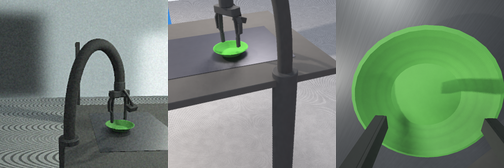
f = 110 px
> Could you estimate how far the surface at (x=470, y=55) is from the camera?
9.0 centimetres
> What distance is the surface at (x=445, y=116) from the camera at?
13.3 centimetres
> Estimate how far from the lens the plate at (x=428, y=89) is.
11.9 centimetres
